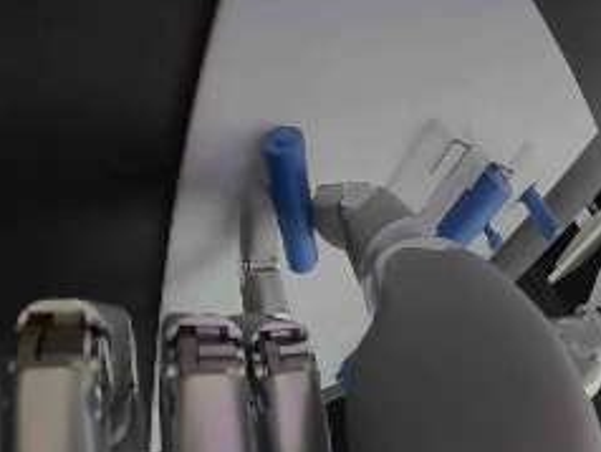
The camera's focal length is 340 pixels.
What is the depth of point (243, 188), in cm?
12.4
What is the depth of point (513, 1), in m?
0.12
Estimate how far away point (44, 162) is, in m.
0.08
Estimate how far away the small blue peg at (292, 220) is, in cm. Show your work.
True size ≈ 5.2 cm
Opposite edges: (281, 126), (298, 272)
Apparent size = √((298 - 281)² + (272 - 126)²) = 147 px
Distance from the camera = focal length · true size / apparent size = 340 · 5.2 / 147 = 12.0 cm
